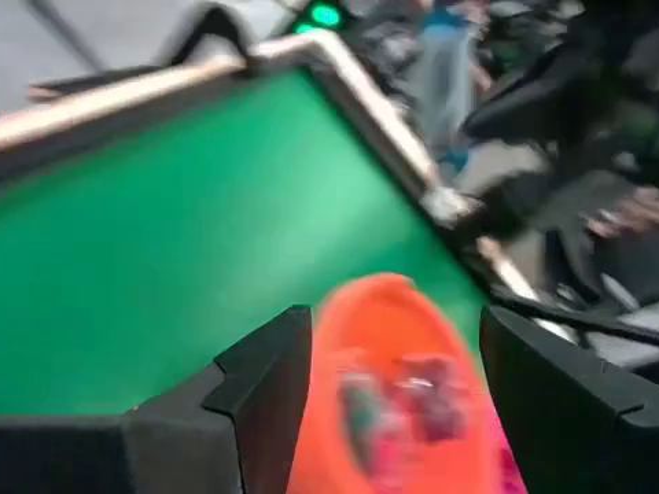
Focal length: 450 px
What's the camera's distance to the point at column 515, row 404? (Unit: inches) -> 3.3
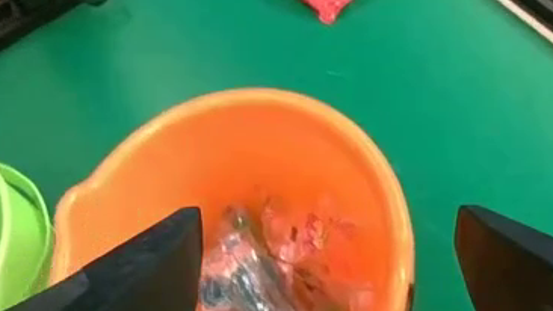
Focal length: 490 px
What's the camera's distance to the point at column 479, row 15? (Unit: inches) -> 15.9
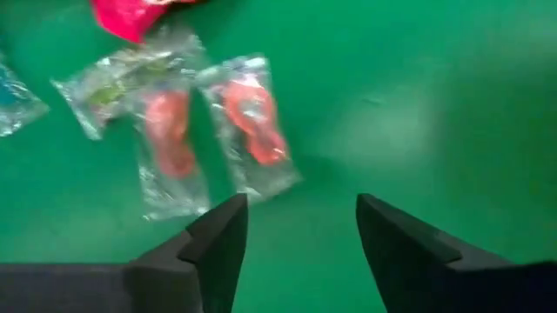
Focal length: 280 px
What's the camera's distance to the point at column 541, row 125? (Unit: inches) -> 6.2
